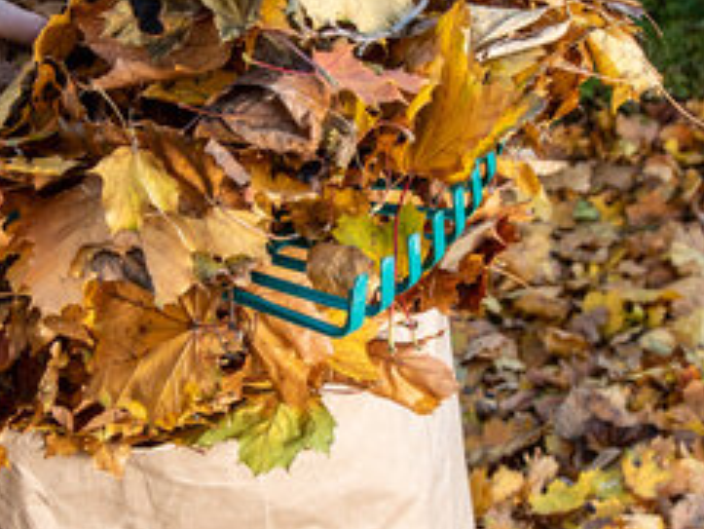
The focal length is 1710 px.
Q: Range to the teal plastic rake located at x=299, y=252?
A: 106.1 cm
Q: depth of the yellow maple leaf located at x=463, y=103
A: 101.2 cm
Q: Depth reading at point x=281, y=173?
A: 101.9 cm
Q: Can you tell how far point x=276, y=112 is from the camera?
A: 97.7 cm
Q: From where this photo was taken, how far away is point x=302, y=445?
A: 109.7 cm
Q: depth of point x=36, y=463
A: 111.8 cm
